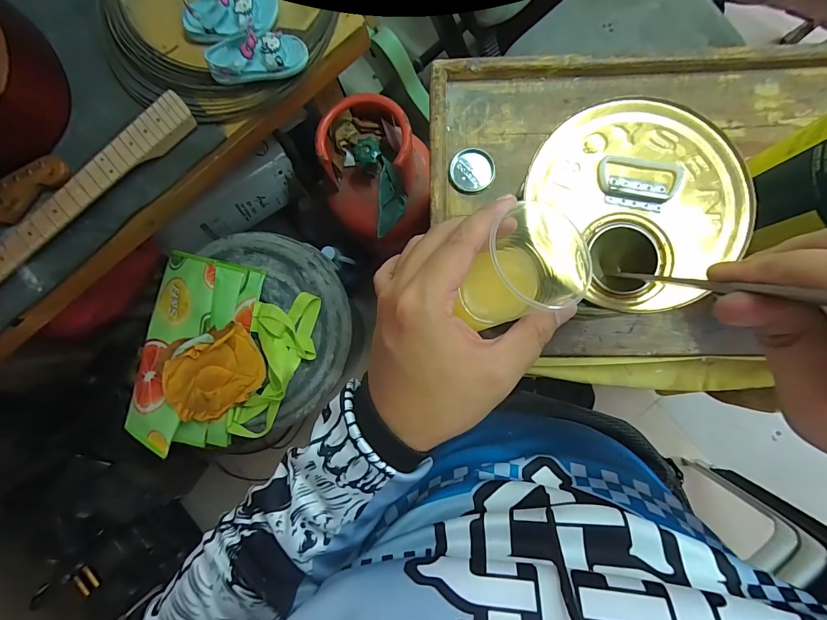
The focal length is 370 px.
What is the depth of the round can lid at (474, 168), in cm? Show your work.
Edges: (448, 172), (495, 172)
Real span ≈ 6.2 cm
Apparent span = 495 - 448 = 47 px
Depth = focal length × real span / apparent span = 370 × 6.2 / 47 = 48.8 cm
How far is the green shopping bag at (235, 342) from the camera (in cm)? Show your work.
Edges: (223, 260), (164, 458)
Real span ≈ 40.7 cm
Apparent span = √((223 - 164)² + (458 - 260)²) = 207 px
Depth = focal length × real span / apparent span = 370 × 40.7 / 207 = 72.7 cm
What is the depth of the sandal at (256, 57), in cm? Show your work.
Edges: (205, 61), (308, 49)
Real span ≈ 16.5 cm
Apparent span = √((308 - 205)² + (61 - 49)²) = 104 px
Depth = focal length × real span / apparent span = 370 × 16.5 / 104 = 58.7 cm
